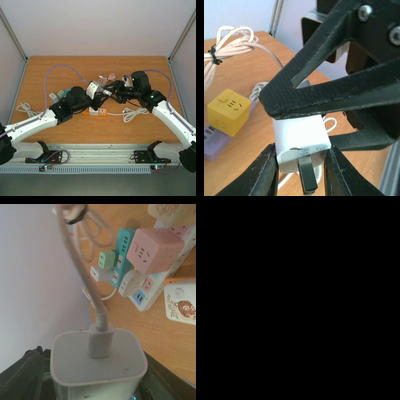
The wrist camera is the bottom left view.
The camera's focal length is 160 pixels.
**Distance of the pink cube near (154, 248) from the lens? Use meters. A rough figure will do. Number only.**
0.25

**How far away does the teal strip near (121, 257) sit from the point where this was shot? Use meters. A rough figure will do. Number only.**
0.42

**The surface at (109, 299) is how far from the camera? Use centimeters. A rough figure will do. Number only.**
57

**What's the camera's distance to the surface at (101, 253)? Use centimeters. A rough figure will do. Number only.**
41

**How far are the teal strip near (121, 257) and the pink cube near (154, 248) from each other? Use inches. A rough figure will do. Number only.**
7

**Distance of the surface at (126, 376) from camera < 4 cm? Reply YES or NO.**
NO

